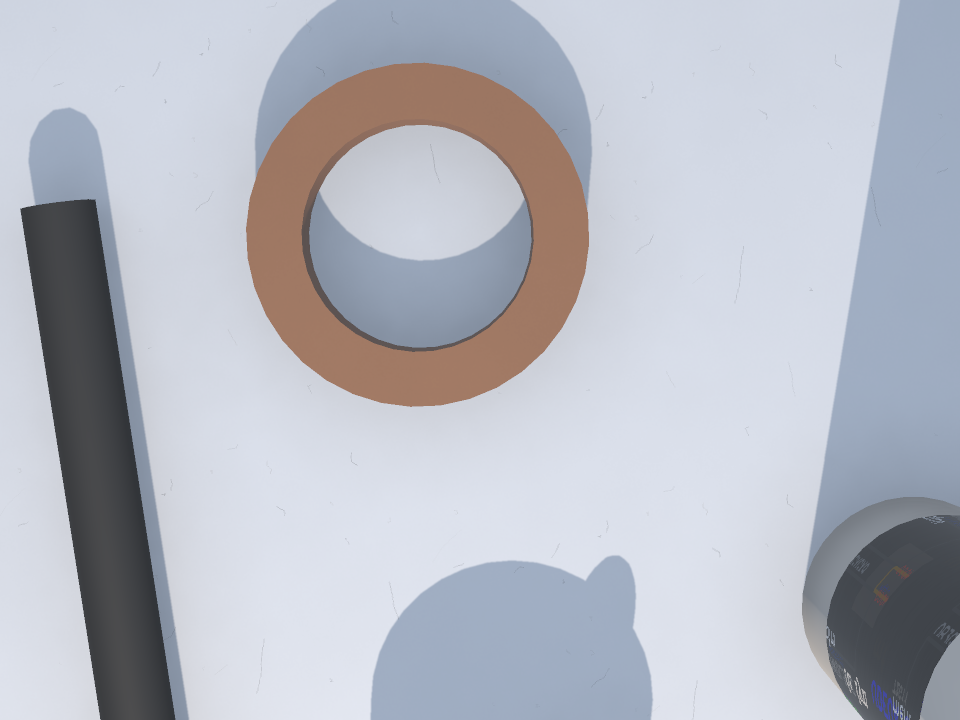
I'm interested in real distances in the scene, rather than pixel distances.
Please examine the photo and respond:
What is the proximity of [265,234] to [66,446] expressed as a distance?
96 mm

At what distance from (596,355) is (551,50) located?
4.13 inches

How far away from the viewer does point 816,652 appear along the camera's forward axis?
0.55 meters

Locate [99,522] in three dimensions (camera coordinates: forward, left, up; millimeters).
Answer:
(536, 125, -54)

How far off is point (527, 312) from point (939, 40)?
169 mm

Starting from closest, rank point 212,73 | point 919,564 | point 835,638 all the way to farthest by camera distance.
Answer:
point 919,564
point 835,638
point 212,73

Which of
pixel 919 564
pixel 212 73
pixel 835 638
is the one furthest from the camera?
pixel 212 73

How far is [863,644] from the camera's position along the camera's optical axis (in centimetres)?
47.7

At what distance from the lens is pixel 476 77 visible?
0.53m

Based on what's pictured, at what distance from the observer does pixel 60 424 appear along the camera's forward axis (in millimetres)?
537

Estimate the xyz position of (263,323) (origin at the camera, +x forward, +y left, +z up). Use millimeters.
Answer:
(557, 74, 13)

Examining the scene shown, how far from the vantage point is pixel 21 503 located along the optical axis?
0.56m

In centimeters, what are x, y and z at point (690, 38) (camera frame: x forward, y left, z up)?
(55.1, -7.1, 10.9)

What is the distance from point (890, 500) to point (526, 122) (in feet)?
0.59

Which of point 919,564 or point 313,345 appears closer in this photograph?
point 919,564

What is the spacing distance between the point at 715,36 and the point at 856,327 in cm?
11.0

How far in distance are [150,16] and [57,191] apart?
0.07m

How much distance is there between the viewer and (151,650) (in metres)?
0.54

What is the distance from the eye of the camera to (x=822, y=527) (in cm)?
56.2

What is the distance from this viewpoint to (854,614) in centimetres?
49.4

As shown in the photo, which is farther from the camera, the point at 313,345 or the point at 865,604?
the point at 313,345

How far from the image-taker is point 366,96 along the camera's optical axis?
528 mm
